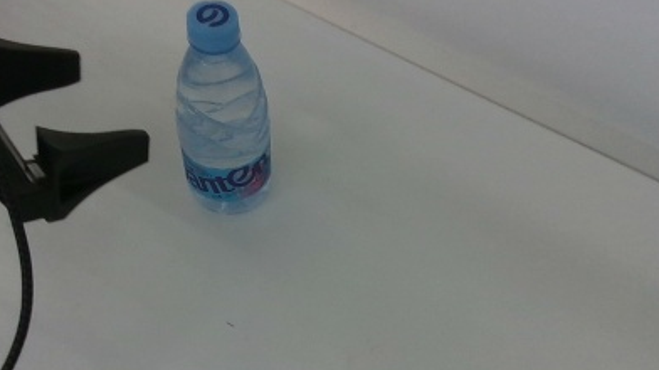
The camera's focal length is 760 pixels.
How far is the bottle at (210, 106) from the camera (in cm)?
52.9
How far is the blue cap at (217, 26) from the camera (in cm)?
48.6
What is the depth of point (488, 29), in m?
0.68
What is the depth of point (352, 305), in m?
0.56
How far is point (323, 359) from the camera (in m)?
0.53
